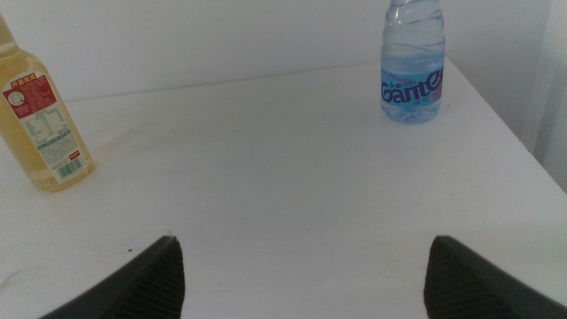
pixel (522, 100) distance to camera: 25.5 inches
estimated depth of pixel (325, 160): 16.3 inches
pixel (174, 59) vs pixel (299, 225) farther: pixel (174, 59)
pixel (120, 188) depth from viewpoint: 16.7 inches
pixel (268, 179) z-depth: 15.7 inches
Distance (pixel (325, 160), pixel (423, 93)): 5.0 inches
